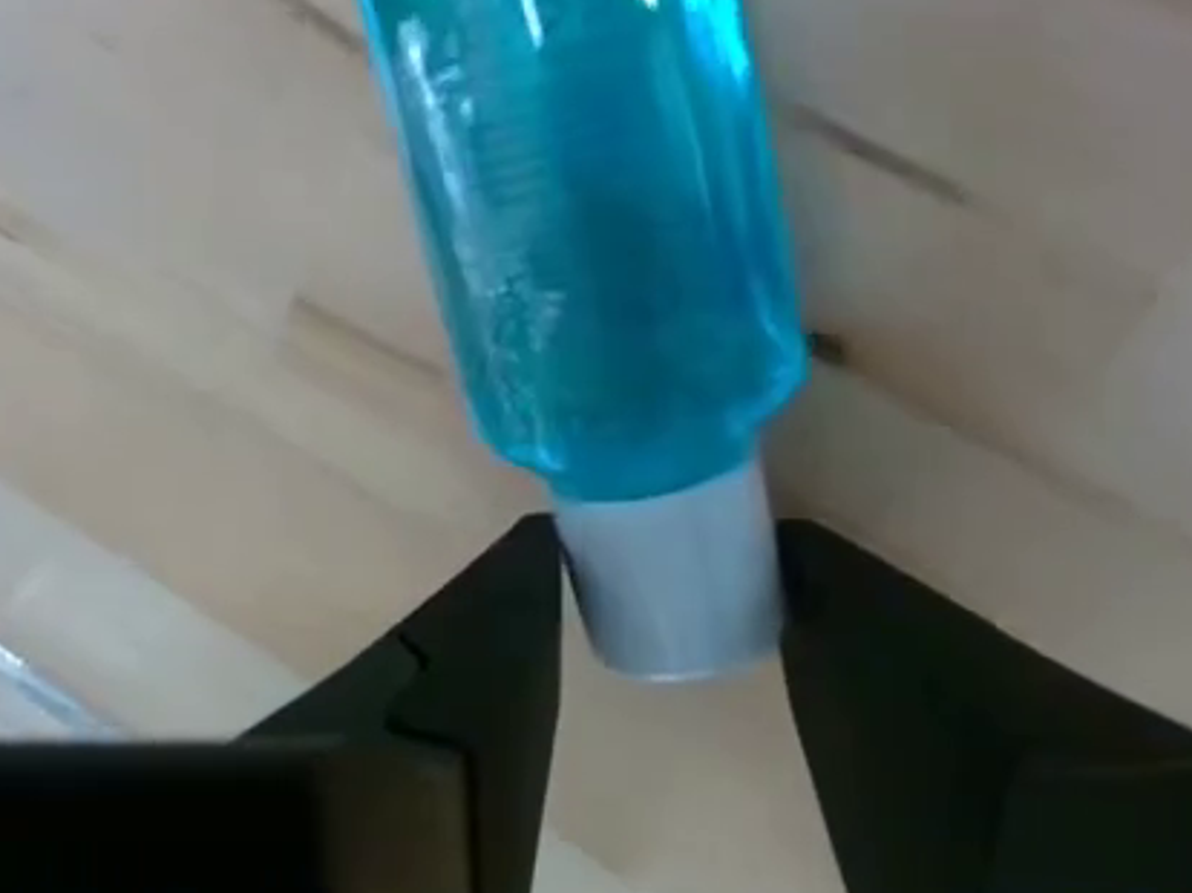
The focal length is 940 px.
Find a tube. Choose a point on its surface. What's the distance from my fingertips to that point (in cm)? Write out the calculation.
Where the fingertips would meet: at (673, 553), depth ≈ 10.9 cm
Tube: at (568, 177), depth ≈ 8.4 cm
Ahead = object depth − fingertip depth = 8.4 − 10.9 = -2.5 cm
Right of the fingertips ≈ -1.2 cm
Down from the fingertips ≈ -3.8 cm
Straight-line distance = √(ahead² + right² + down²) = √((-2.5)² + (-1.2)² + (-3.8)²) = 4.7 cm
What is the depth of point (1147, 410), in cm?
9.6
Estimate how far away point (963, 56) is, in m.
0.09
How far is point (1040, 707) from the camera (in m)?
0.06
